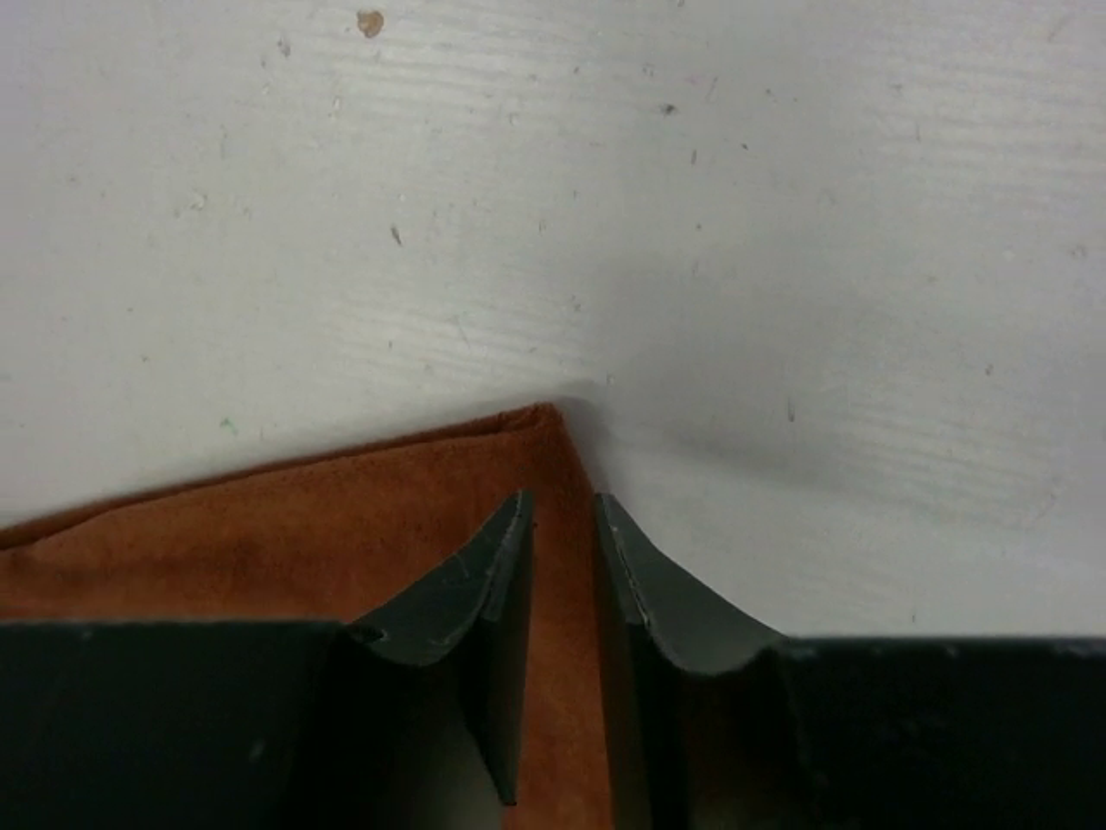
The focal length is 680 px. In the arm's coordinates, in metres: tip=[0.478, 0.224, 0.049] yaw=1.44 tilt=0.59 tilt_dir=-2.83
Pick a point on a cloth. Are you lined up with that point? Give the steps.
Cloth: at (260, 536)
Where the gripper would land: (597, 451)
Error right in the image ≈ -0.108 m
Error up in the image ≈ -0.039 m
Image right, in the arm's axes = (cos(yaw), sin(yaw)) = (cos(1.44), sin(1.44)) = (0.130, 0.991)
Image up, in the arm's axes = (-sin(yaw), cos(yaw)) = (-0.991, 0.130)
Move = error right · image right + error up · image up = -0.108 · (0.130, 0.991) + (-0.039) · (-0.991, 0.130) = (0.025, -0.112) m
Goal = tip + move = (0.478, 0.224) + (0.025, -0.112) = (0.503, 0.112) m
Length of the move = √(0.025² + (-0.112)²) = 0.115 m
Lined up (within 0.02 m)? 0.115 ≥ 0.02, so no
